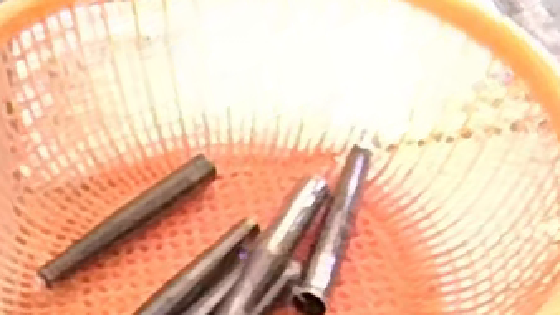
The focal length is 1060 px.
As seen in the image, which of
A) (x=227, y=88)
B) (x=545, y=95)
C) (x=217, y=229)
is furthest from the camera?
(x=227, y=88)

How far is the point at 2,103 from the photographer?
70.2 centimetres

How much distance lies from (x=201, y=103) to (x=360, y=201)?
14.2 centimetres

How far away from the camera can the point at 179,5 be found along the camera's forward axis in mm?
756

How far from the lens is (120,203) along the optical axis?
0.749m

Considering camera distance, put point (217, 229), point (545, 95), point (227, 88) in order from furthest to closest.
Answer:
point (227, 88), point (217, 229), point (545, 95)

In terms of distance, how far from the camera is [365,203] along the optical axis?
0.744 metres

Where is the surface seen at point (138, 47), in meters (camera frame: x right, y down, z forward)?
(-0.101, -0.079, 0.757)

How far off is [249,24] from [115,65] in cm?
10.1

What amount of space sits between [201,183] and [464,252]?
18.2 cm

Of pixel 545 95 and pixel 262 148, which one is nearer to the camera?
pixel 545 95

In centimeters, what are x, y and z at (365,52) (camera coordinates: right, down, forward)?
(5.9, -7.3, 75.2)

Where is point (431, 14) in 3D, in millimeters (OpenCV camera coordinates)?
(99, -94, 715)

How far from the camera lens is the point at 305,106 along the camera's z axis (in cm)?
78.2

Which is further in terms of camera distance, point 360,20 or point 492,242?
point 360,20

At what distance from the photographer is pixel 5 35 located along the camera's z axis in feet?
2.277

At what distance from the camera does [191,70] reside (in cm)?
77.5

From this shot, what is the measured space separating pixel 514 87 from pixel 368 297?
160 millimetres

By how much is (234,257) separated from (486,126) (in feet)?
0.604

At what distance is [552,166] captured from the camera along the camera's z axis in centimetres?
64.3

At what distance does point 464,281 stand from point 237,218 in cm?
15.4

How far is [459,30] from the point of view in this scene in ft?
2.306
